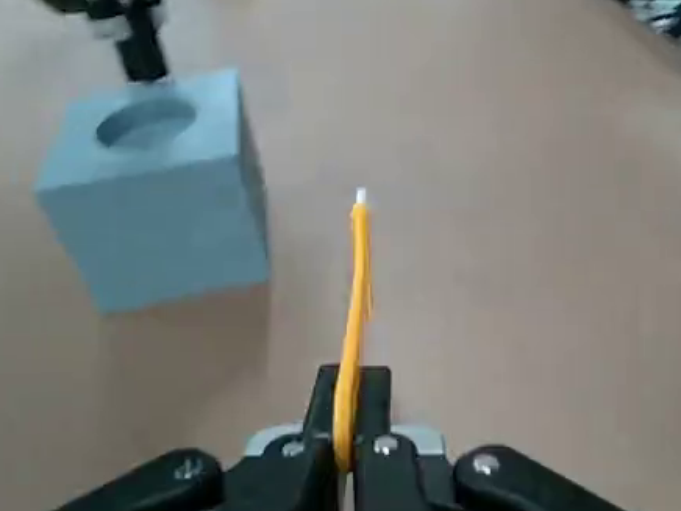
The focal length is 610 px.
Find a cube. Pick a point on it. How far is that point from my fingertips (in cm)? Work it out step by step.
Where the fingertips would meet: pixel (359, 399), depth ≈ 15.6 cm
Cube: pixel (149, 185), depth ≈ 26.7 cm
Forward = object depth − fingertip depth = 26.7 − 15.6 = 11.1 cm
Right of the fingertips ≈ -9.9 cm
Down from the fingertips ≈ -5.5 cm
Straight-line distance = √(forward² + right² + down²) = √(11.1² + (-9.9)² + (-5.5)²) = 15.9 cm
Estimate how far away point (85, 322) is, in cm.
30.6
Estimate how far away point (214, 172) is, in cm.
27.0
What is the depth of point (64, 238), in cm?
27.4
